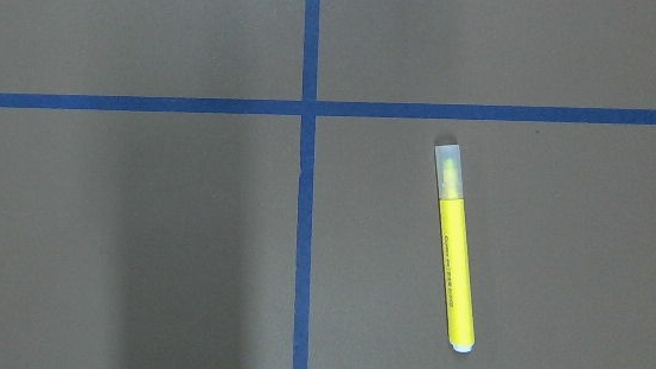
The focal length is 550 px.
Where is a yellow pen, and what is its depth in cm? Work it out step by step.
Position in the image: (447, 153)
Edges: (446, 144), (462, 351)
Size in the image = sqrt((462 - 446)**2 + (351 - 144)**2) = 208 px
Real size ~ 13.4 cm
Depth = focal length * real size / size in the image = 550 * 13.4 / 208 = 35.4 cm
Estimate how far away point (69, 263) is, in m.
0.380
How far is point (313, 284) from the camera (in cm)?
37.1
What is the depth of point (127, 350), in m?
0.376
